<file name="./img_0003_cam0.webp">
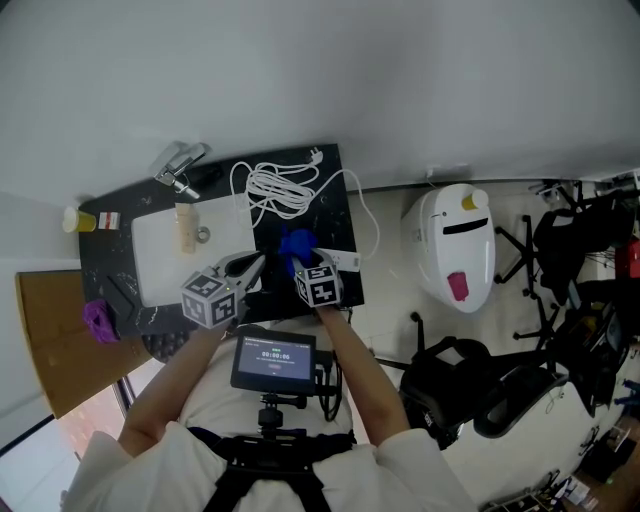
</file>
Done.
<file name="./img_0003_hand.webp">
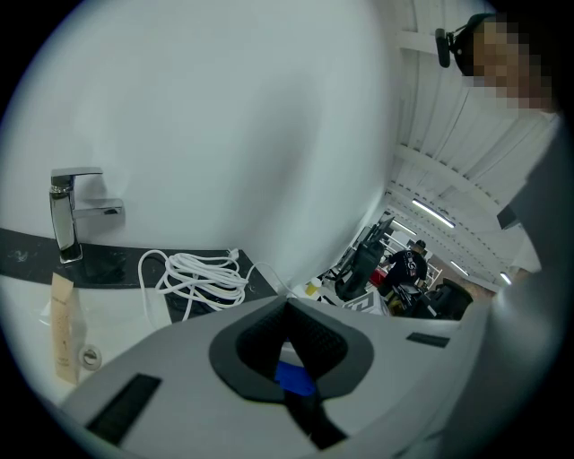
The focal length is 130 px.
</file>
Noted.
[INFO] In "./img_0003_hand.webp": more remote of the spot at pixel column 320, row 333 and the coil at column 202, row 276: coil at column 202, row 276
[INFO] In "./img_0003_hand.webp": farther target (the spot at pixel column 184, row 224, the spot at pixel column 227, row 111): spot at pixel column 184, row 224
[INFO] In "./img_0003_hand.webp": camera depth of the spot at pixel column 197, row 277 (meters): 0.29
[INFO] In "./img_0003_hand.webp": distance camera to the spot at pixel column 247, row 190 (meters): 0.42
